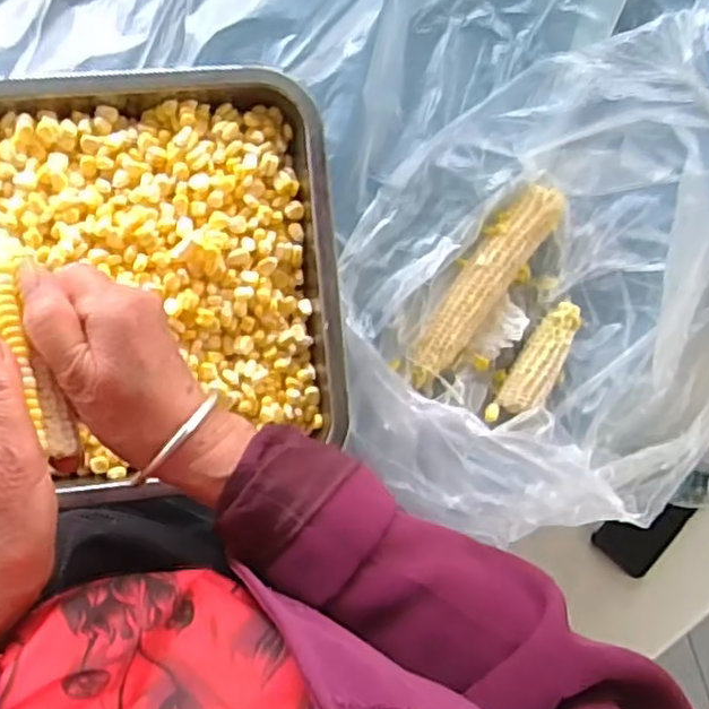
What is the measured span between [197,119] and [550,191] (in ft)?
0.830

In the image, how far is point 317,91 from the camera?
0.517 metres

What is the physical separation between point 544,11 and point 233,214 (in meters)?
0.271

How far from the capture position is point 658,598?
93.5cm

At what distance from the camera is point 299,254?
499 mm

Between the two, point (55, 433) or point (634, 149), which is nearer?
point (55, 433)

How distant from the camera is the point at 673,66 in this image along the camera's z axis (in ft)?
1.473

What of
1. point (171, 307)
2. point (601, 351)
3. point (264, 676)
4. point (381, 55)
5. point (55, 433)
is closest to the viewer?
point (264, 676)

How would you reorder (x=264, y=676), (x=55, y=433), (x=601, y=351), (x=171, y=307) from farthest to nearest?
(x=601, y=351)
(x=171, y=307)
(x=55, y=433)
(x=264, y=676)

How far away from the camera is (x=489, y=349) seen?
22.09 inches

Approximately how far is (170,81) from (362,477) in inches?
10.72

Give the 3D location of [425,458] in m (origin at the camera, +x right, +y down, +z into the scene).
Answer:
(0.048, 0.073, 0.517)

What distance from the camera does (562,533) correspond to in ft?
2.934

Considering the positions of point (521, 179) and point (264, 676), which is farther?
point (521, 179)

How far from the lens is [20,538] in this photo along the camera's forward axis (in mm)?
296

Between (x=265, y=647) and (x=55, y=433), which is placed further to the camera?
(x=55, y=433)

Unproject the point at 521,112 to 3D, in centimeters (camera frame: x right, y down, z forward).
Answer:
(10.5, -15.3, 50.8)

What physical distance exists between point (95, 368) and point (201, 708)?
157mm

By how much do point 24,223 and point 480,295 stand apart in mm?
308

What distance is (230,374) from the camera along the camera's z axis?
482 millimetres

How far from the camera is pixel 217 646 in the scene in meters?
0.269

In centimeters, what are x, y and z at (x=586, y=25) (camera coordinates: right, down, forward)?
(16.7, -23.8, 59.0)

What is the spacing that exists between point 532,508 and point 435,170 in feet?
0.787
